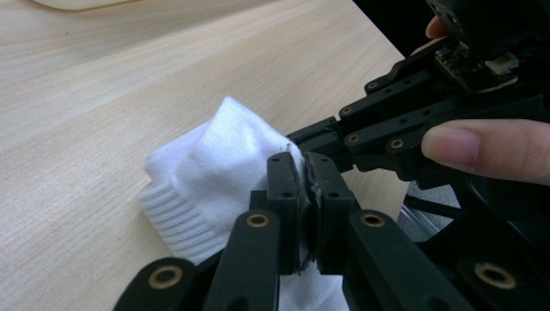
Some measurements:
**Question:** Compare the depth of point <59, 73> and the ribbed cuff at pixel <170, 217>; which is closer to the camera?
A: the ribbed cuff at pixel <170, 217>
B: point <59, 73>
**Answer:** A

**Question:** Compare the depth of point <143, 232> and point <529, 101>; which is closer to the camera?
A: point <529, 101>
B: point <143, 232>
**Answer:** A

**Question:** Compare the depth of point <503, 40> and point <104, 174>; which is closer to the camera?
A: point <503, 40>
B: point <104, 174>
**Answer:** A

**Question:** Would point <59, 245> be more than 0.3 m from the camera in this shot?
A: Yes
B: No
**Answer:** B

